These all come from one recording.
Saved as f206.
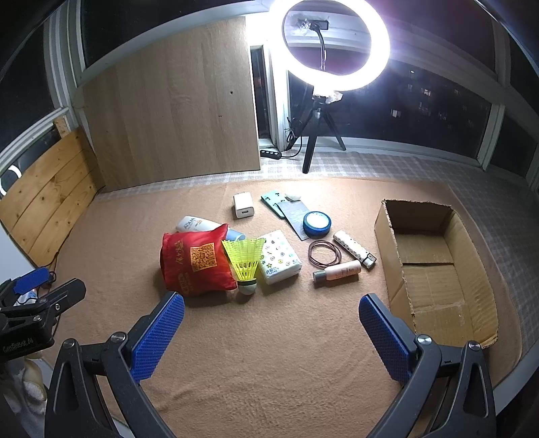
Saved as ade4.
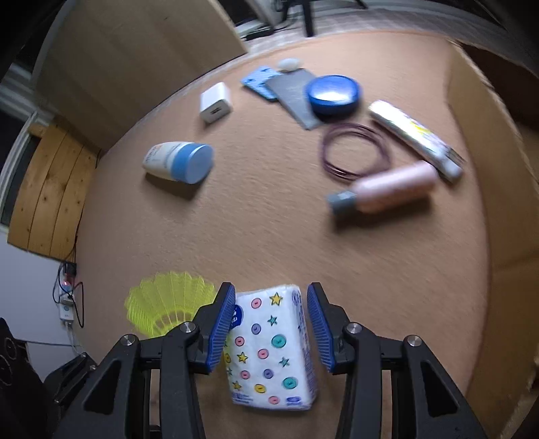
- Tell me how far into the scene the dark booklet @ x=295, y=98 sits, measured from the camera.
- 17.2 centimetres
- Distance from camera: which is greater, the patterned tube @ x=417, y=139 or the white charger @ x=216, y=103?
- the white charger
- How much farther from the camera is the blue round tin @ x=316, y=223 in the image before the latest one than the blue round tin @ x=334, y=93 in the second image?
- 22.2 centimetres
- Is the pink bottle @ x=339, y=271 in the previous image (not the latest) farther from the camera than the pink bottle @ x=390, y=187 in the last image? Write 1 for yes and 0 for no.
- 1
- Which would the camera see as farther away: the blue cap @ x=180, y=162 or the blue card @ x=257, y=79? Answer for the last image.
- the blue card
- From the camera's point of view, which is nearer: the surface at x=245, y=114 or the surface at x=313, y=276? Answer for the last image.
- the surface at x=313, y=276
